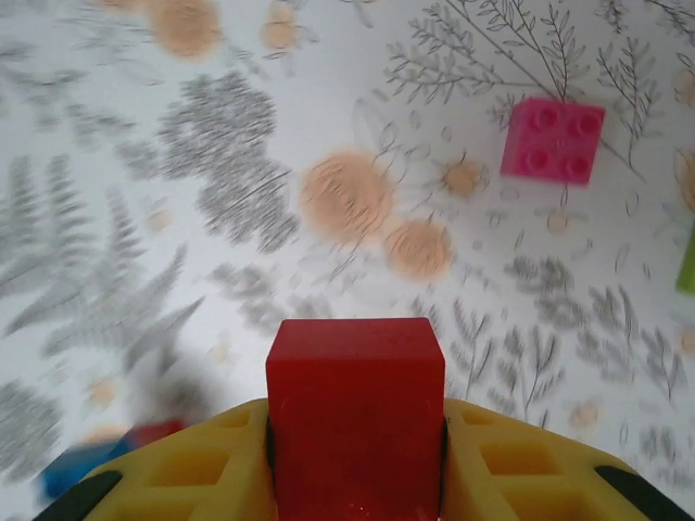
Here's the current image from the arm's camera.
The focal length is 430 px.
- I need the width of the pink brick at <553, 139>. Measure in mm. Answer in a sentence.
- From the image, the width of the pink brick at <553, 139> is estimated at 35 millimetres.
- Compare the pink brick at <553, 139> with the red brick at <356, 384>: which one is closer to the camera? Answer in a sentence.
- When the pink brick at <553, 139> and the red brick at <356, 384> are compared by distance to the camera, the closer is the red brick.
